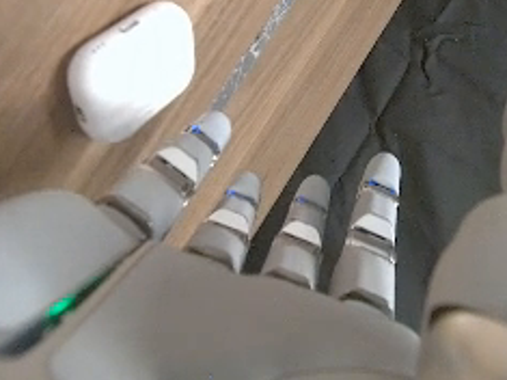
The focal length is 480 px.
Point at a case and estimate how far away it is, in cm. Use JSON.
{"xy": [128, 68], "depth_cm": 19.7}
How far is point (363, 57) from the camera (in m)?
0.590
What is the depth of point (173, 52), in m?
0.214
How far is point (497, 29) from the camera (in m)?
0.632
